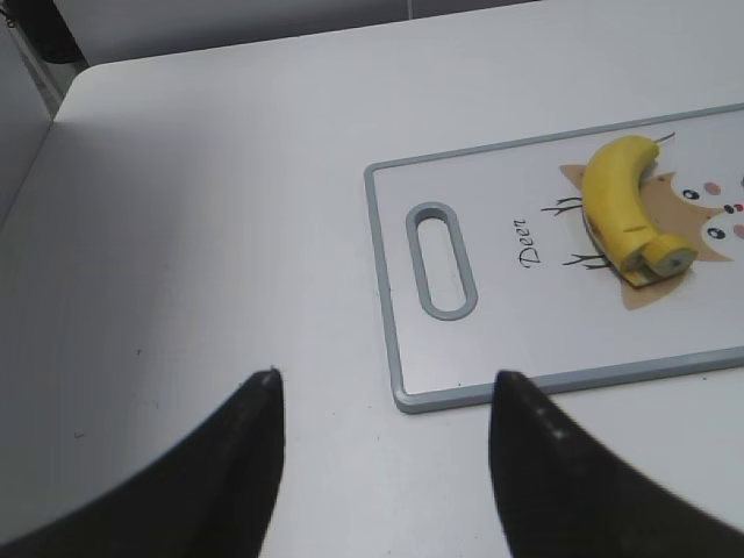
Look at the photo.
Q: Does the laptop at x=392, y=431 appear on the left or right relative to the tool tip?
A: not in view
Q: Measured only along the gripper's pointing direction, how far away from the fingertips is the board at x=512, y=337 (millimetres)? Roughly is fine.
A: 229
